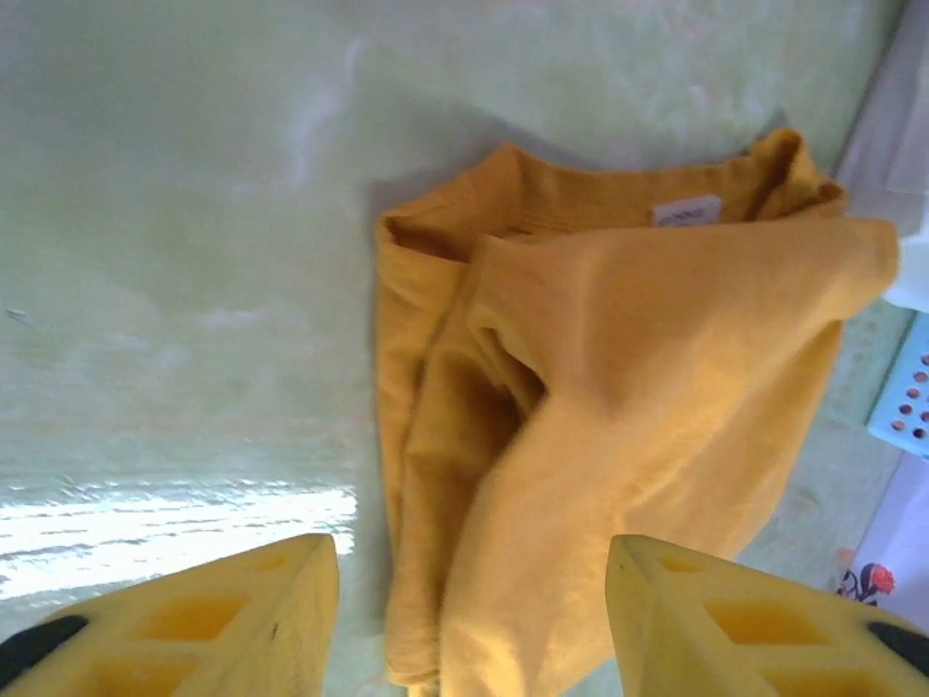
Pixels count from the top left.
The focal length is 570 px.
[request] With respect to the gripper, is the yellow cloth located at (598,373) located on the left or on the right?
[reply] Right.
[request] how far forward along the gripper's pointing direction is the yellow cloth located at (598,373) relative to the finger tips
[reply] About 72 millimetres.
